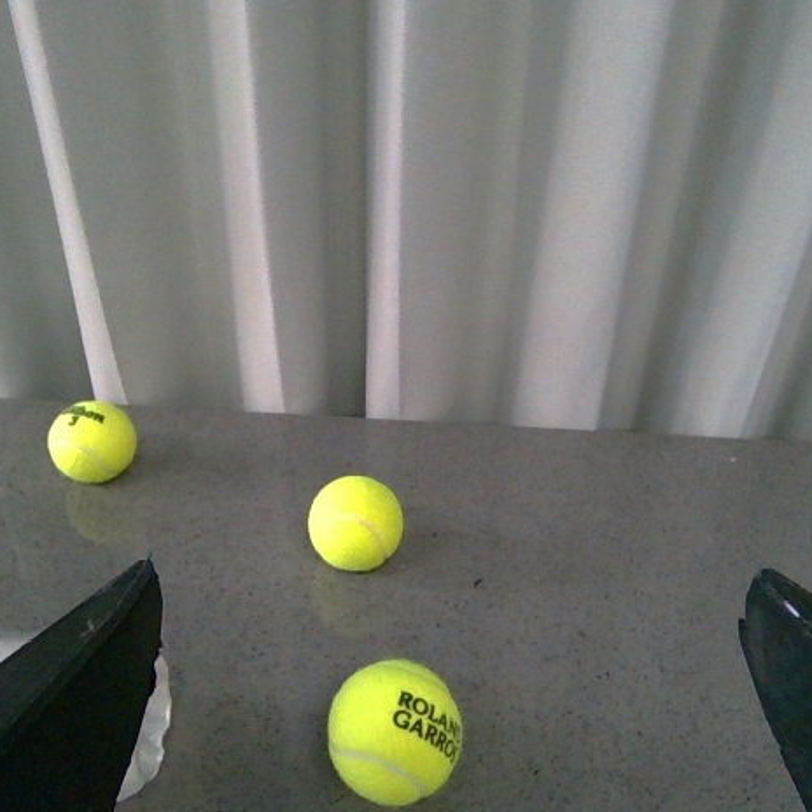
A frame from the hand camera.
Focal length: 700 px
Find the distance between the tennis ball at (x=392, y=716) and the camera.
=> The distance from the camera to the tennis ball at (x=392, y=716) is 32.6 cm.
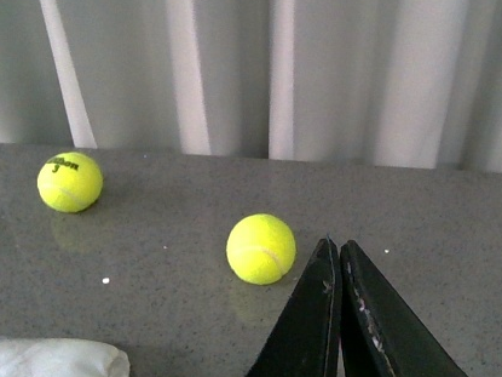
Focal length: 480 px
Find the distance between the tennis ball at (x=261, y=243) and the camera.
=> The distance from the camera to the tennis ball at (x=261, y=243) is 44.8 cm.
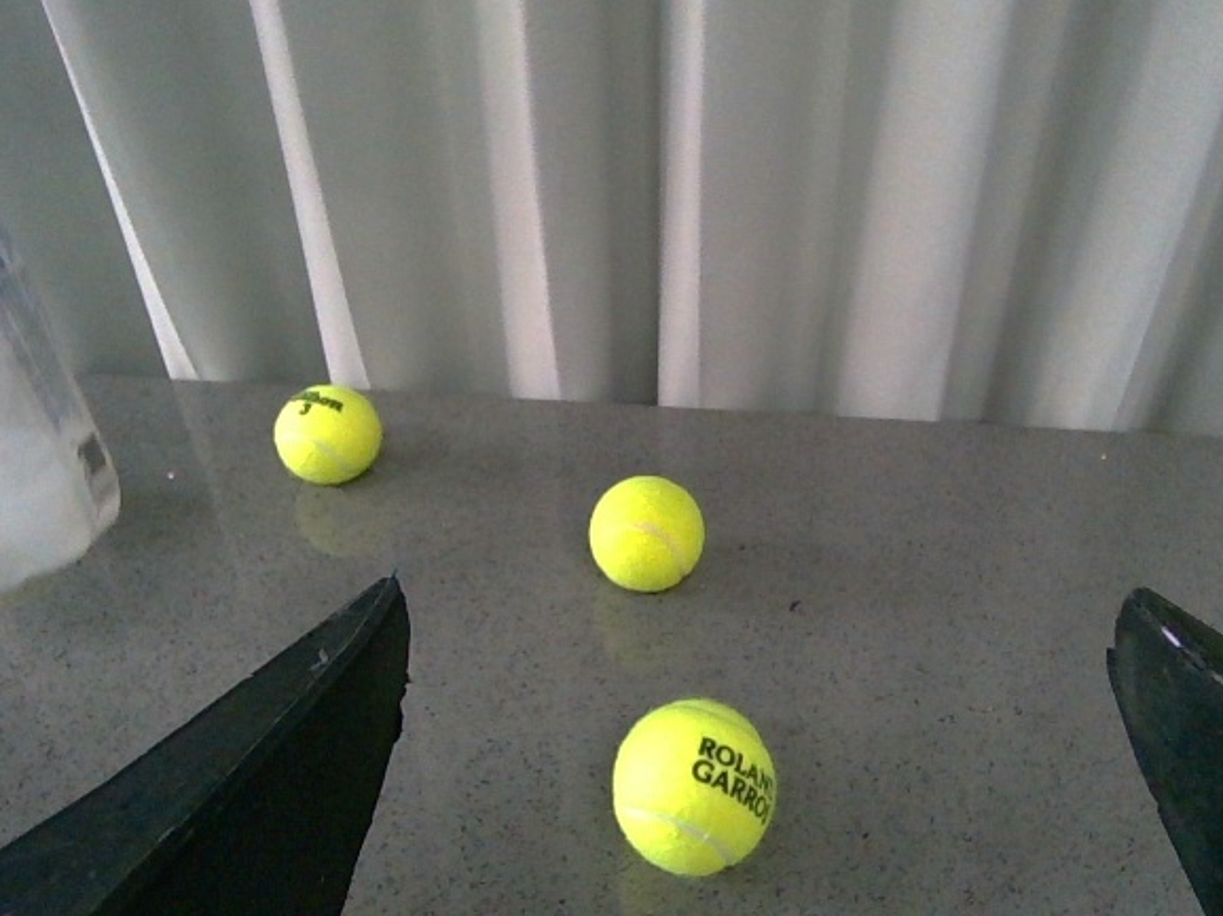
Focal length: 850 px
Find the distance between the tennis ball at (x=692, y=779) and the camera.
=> The distance from the camera to the tennis ball at (x=692, y=779) is 32.3 cm.
